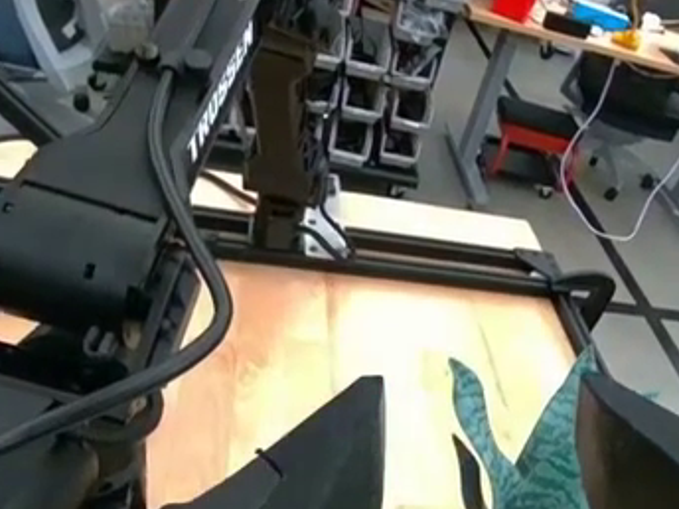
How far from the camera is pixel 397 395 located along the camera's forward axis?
0.638 m

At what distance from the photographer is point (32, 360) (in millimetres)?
251

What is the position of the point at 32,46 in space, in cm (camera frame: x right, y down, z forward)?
(-85.8, -58.5, 194.8)

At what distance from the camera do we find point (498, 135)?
2.942 metres

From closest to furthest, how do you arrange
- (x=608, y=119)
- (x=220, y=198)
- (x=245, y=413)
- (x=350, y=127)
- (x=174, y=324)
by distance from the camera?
(x=174, y=324)
(x=245, y=413)
(x=220, y=198)
(x=350, y=127)
(x=608, y=119)

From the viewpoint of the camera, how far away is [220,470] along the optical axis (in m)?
0.536

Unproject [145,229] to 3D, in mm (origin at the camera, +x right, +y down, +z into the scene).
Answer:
(-75, -9, 261)

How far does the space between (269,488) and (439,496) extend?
1.736ft

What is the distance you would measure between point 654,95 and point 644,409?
3221 mm

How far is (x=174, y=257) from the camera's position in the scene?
10.51 inches

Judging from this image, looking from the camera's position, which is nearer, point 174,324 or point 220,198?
point 174,324

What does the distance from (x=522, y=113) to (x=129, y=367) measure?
9.417 ft

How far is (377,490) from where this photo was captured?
93 mm

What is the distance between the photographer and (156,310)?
0.260 m

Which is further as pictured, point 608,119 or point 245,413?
point 608,119

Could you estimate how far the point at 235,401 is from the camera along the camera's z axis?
0.595m

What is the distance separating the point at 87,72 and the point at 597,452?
2955 mm

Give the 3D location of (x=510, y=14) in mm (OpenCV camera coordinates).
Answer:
(628, -876, 2317)

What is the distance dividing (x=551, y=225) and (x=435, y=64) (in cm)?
89.7

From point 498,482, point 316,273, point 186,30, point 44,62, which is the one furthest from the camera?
point 44,62

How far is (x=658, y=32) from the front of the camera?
8.741ft

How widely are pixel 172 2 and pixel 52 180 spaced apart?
122 mm

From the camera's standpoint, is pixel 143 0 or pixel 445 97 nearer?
pixel 143 0
